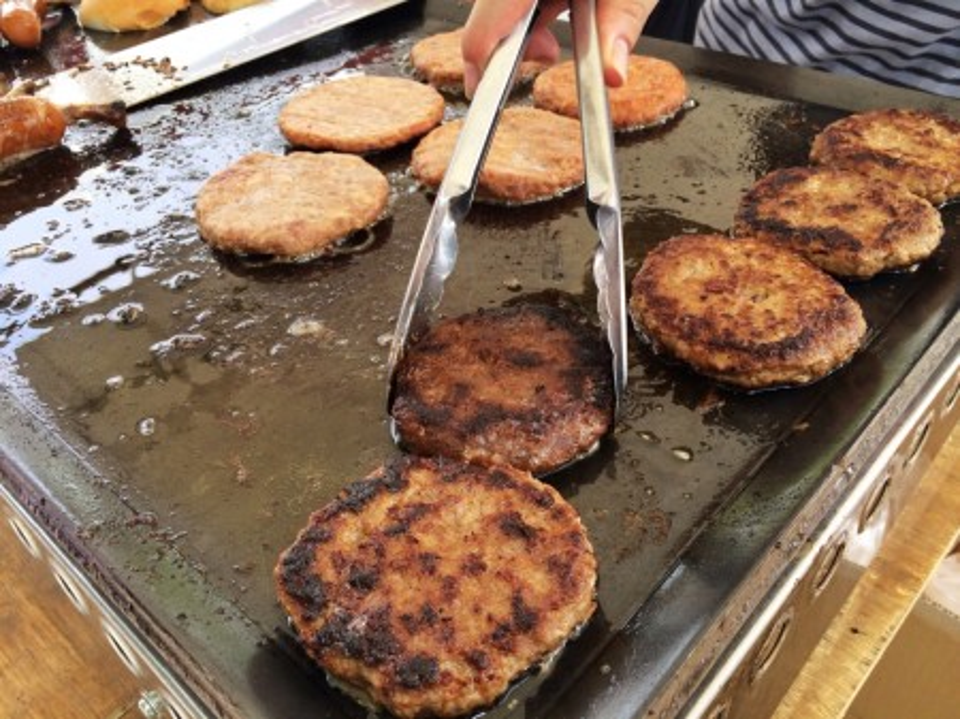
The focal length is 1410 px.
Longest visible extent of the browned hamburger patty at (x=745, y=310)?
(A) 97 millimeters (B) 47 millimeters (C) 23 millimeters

A

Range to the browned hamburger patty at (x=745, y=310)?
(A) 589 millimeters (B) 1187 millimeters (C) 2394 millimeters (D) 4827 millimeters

A

